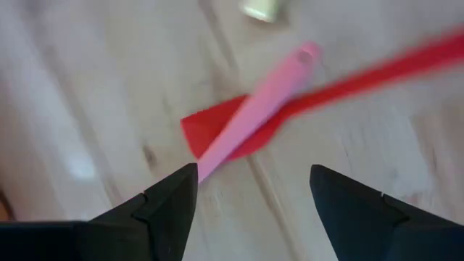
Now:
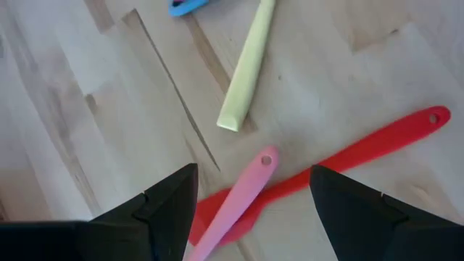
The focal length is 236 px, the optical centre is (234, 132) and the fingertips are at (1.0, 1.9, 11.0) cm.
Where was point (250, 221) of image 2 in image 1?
[265, 136]
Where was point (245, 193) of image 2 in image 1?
[267, 99]
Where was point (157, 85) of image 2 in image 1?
out of view
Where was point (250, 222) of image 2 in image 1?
[265, 138]
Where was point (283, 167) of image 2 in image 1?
[318, 74]
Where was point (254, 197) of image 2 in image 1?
[279, 105]
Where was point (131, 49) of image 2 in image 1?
out of view
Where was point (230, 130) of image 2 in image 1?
[258, 20]
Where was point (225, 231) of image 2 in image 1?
[235, 146]
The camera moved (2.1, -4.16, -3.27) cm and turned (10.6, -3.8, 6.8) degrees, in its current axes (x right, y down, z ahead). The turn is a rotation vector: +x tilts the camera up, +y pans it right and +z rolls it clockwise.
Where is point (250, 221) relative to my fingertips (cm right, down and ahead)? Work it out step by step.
Match in image 1: (265, 136)
Lens distortion: small
With the camera's turn undone = (265, 136) rotated by (-10.6, 3.8, -6.8) degrees = (285, 176)
Disparity in y = 176 − 221 = -45 px
Pixels from centre = 176 − 132 = 44 px
Depth = (focal length × move down − pixels from centre × move ahead) ÷ disparity = (236 × (-4.16) − 44 × (-3.27)) ÷ (-45) = (-981.76 − (-143.88)) ÷ (-45) = -837.88 ÷ (-45) = 18.6 cm
Right of the camera = (x − centre x) × depth ÷ focal length = (250 − 234) × 18.6 ÷ 236 = 1.3 cm
Down from the camera = (y − centre y) × depth ÷ focal length = (221 − 132) × 18.6 ÷ 236 = 7.0 cm
Offset = (right, down, depth) − fingertips = (1.3, 7.0, 18.6) − (1.0, 1.9, 11.0) = (0.3, 5.1, 7.6) cm
Between the fingers? no
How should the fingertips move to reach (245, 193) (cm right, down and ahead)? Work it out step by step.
Match in image 1: (267, 99)
Lens distortion: small
With the camera's turn undone = (267, 99) rotated by (-10.6, 3.8, -6.8) degrees = (281, 138)
Disparity in y = 138 − 193 = -55 px
Pixels from centre = 138 − 132 = 6 px
Depth = (focal length × move down − pixels from centre × move ahead) ÷ disparity = (236 × (-4.16) − 6 × (-3.27)) ÷ (-55) = (-981.76 − (-19.62)) ÷ (-55) = -962.14 ÷ (-55) = 17.5 cm
Right of the camera = (x − centre x) × depth ÷ focal length = (245 − 234) × 17.5 ÷ 236 = 0.8 cm
Down from the camera = (y − centre y) × depth ÷ focal length = (193 − 132) × 17.5 ÷ 236 = 4.5 cm
Offset = (right, down, depth) − fingertips = (0.8, 4.5, 17.5) − (1.0, 1.9, 11.0) = (-0.2, 2.6, 6.5) cm
Between the fingers? no
